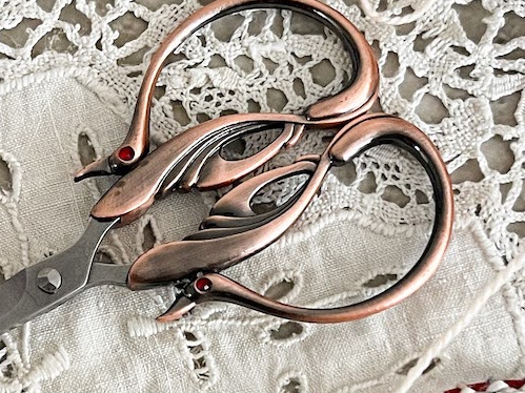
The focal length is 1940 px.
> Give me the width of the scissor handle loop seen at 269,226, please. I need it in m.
0.03 m
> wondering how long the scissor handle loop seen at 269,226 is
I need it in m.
0.06 m
